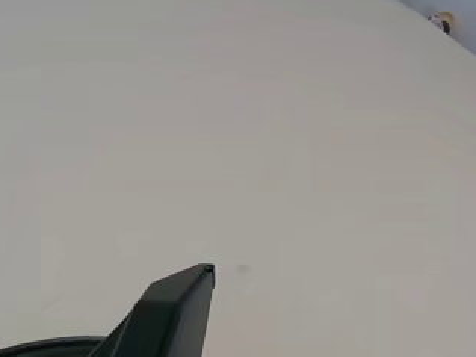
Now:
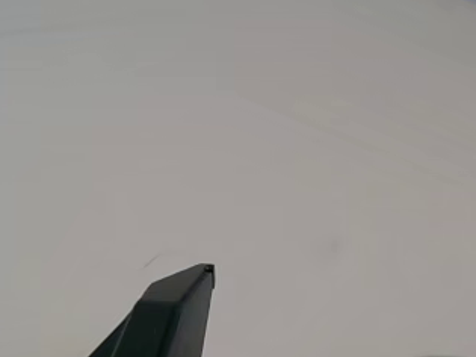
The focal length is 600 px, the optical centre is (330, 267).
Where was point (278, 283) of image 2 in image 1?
hidden
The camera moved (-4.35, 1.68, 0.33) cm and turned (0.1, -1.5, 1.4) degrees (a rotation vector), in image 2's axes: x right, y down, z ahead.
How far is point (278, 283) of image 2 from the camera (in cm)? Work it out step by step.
Same point in image 1: hidden, so can't triangulate
Depth by eye ≈ 28.6 cm
